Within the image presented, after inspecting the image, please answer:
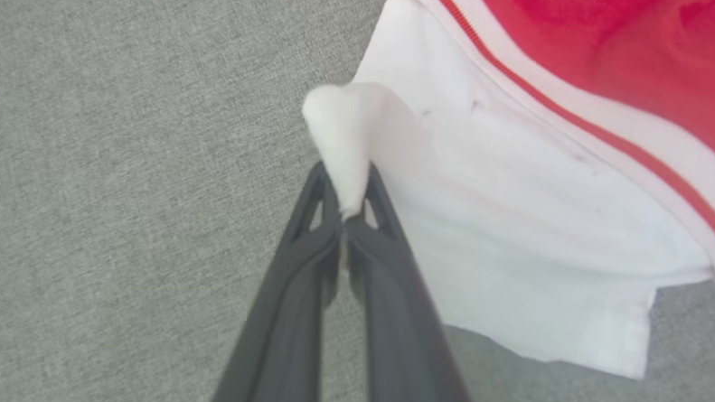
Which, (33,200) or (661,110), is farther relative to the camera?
(33,200)

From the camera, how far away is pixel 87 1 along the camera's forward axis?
17.8cm

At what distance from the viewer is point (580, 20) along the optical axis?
150 millimetres

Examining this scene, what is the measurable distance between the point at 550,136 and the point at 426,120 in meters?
0.043

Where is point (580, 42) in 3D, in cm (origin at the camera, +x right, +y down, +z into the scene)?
(7.9, -5.6, 15.0)

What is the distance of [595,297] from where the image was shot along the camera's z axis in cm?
14.9

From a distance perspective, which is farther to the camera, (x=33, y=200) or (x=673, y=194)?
(x=33, y=200)

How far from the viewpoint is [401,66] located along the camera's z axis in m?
0.155

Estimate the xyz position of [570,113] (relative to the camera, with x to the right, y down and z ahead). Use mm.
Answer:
(73, -30, 147)

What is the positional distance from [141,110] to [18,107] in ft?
0.186

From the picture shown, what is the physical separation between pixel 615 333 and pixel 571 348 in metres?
0.015

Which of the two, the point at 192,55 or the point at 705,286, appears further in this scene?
the point at 192,55

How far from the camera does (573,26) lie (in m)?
0.150

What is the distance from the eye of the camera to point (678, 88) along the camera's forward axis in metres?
0.142

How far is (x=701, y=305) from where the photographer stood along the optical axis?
143 millimetres

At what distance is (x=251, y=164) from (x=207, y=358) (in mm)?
68

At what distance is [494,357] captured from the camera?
151 mm

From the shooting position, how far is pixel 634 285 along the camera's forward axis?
147 millimetres

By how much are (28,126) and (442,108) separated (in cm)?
16.5

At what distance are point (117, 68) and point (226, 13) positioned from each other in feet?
0.163

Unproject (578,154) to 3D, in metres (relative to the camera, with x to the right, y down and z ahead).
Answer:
(0.074, -0.015, 0.146)
